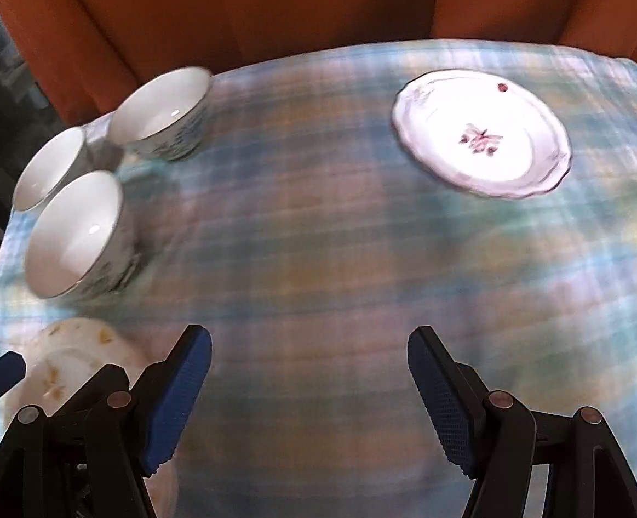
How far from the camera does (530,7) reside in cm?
30.8

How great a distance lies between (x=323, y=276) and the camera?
255mm

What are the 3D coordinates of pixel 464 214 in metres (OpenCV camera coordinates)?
(0.121, -0.036, 0.260)

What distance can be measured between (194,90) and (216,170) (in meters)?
0.099

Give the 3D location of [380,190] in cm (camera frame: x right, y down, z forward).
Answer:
(5.4, -5.8, 28.3)

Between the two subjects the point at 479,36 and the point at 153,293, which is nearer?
the point at 153,293

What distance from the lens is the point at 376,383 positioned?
0.214 metres

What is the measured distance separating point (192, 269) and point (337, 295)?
0.411ft

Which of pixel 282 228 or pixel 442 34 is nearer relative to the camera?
pixel 282 228

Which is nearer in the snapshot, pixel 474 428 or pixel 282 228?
pixel 474 428

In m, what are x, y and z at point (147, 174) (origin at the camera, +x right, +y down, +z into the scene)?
(-0.193, -0.095, 0.340)

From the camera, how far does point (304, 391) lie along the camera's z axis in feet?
0.717

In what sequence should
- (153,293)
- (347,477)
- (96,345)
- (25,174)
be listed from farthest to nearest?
(25,174), (153,293), (96,345), (347,477)

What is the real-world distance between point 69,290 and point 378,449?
0.243 meters

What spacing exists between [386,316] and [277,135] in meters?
0.214

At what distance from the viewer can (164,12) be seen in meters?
0.306

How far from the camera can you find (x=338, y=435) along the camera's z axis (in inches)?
7.94

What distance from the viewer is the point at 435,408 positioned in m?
0.088

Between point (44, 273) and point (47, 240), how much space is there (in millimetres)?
36

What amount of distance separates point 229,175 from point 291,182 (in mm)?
66

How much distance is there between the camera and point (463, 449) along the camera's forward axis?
0.219ft

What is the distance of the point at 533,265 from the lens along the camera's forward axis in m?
0.231

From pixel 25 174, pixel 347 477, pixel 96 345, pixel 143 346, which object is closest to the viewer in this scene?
pixel 347 477
